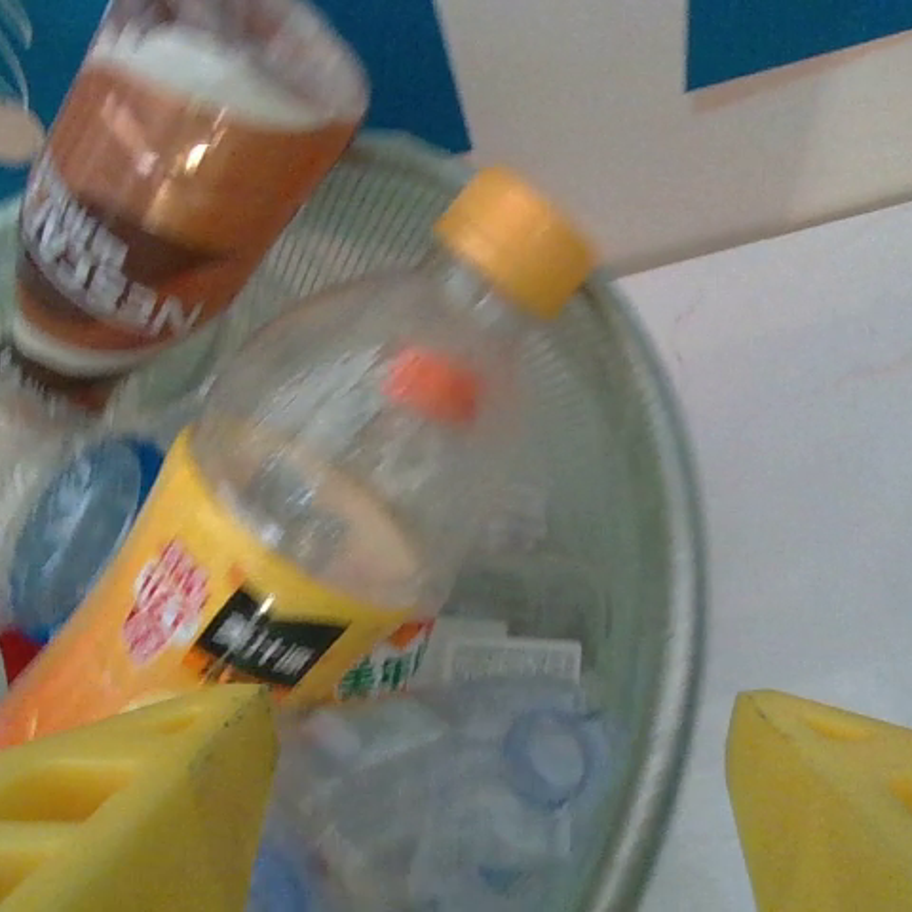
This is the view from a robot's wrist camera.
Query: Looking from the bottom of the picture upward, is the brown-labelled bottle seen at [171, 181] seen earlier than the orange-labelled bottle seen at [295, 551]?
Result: no
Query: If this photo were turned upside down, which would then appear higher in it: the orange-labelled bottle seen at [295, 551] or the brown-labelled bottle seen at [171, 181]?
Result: the orange-labelled bottle
